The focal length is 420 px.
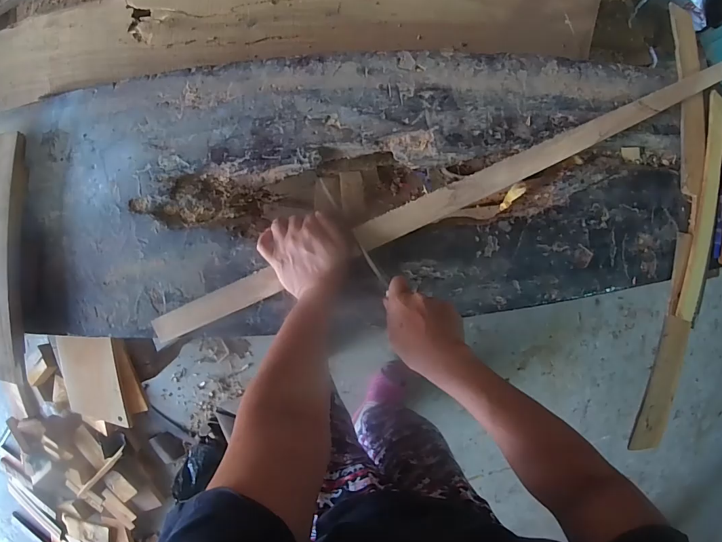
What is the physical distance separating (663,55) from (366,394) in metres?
1.70

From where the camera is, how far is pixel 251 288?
1.796 ft

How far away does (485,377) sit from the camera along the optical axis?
0.38 metres

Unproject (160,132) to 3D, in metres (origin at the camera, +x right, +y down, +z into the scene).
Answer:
(-0.295, -0.191, 0.532)

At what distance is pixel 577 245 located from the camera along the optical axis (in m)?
0.57

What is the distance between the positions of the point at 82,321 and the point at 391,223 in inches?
19.53

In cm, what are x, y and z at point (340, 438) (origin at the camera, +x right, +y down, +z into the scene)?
(-4.0, 29.9, 70.6)

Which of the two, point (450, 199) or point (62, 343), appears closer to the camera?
point (450, 199)

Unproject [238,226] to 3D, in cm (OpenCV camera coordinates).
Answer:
(-16.9, -5.8, 55.3)

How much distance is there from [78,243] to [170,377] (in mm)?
794

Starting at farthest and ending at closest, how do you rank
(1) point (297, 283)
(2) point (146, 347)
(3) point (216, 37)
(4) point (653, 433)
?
(2) point (146, 347) → (3) point (216, 37) → (4) point (653, 433) → (1) point (297, 283)

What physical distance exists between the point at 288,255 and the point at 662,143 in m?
0.67

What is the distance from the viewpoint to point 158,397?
121.6cm

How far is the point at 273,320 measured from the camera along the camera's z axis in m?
0.56

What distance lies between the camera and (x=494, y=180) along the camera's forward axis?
0.55 m

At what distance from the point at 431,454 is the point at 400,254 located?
0.43 meters

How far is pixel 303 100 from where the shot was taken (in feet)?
1.78

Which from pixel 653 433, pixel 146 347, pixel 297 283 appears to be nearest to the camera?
pixel 297 283

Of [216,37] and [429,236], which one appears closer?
[429,236]

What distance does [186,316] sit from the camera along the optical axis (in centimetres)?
54.0

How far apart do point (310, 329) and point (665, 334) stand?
23.70 inches

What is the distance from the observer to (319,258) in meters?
0.51

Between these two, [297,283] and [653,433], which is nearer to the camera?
[297,283]
